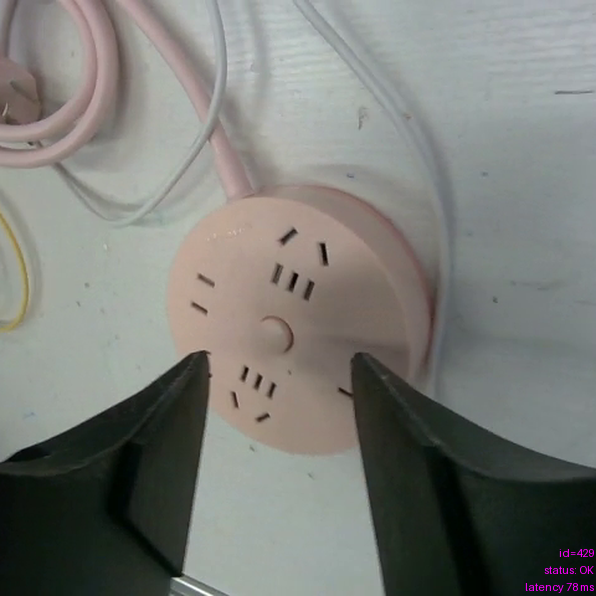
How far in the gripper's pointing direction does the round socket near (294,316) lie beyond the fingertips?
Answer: 2.5 cm.
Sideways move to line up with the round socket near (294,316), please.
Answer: Right: 0.5 cm.
